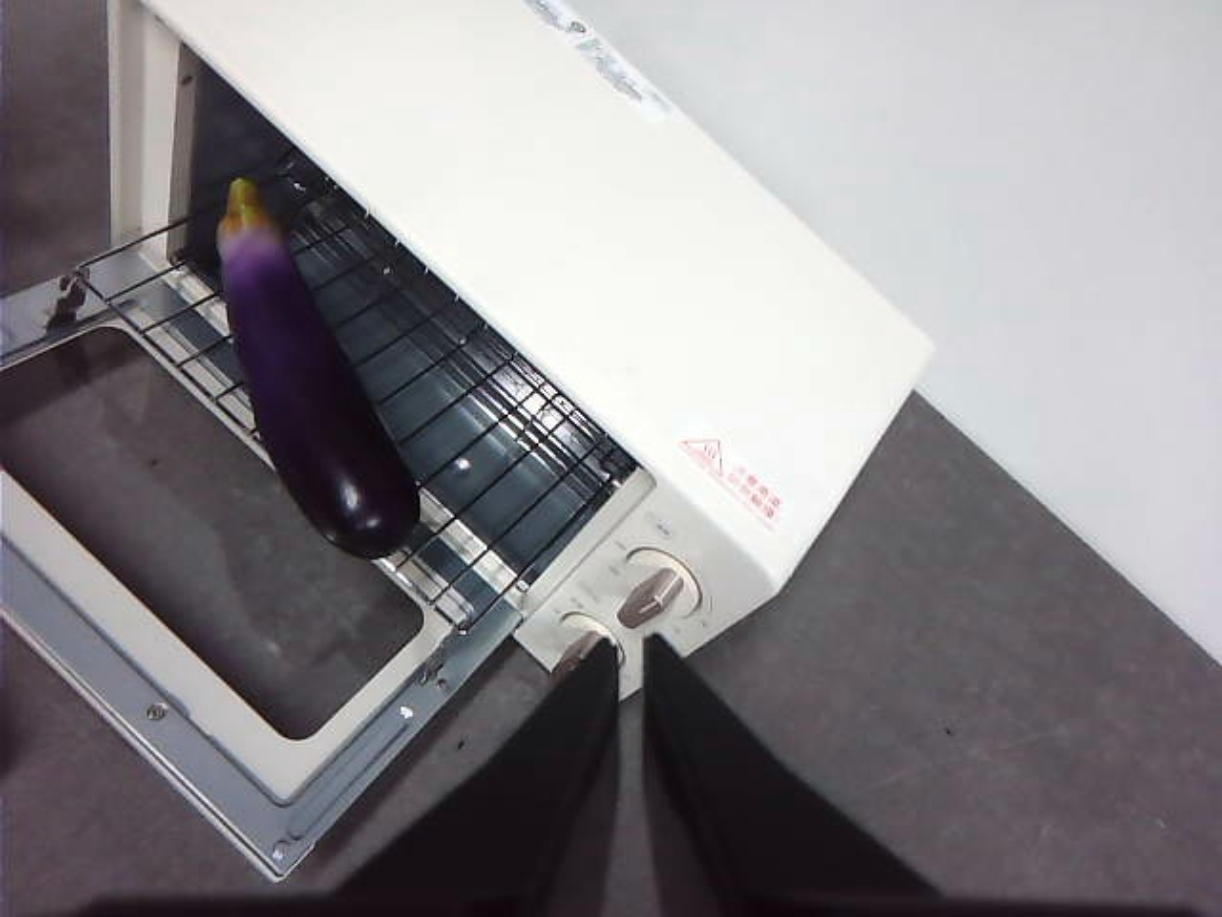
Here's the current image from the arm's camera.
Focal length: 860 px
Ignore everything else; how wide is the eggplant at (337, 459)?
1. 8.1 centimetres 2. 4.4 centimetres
2. 4.4 centimetres
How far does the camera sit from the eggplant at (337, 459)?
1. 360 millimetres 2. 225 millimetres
1. 360 millimetres
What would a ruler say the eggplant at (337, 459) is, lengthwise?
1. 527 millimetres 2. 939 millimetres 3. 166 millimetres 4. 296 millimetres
3. 166 millimetres
